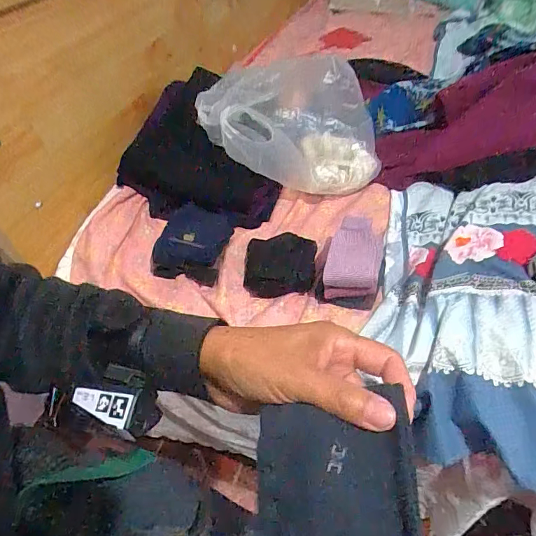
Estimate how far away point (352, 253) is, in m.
0.638
